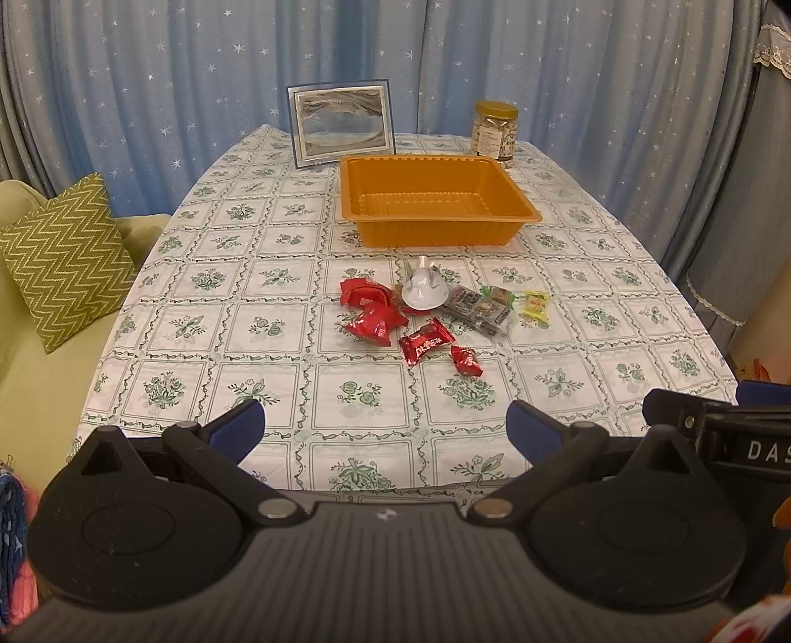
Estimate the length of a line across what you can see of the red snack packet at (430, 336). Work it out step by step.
Physical span ≈ 5.1 cm
Opposite edges: (403, 352), (446, 328)
Apparent span = sqrt((446 - 403)^2 + (352 - 328)^2) = 49 px
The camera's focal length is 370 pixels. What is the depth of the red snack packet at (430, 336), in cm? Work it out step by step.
Depth = focal length * physical span / apparent span = 370 * 5.1 / 49 = 38.5 cm
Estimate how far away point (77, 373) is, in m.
0.671
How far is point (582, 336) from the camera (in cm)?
38.6
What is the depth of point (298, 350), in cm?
36.4
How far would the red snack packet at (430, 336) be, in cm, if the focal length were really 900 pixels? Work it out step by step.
Depth = focal length * physical span / apparent span = 900 * 5.1 / 49 = 93.7 cm
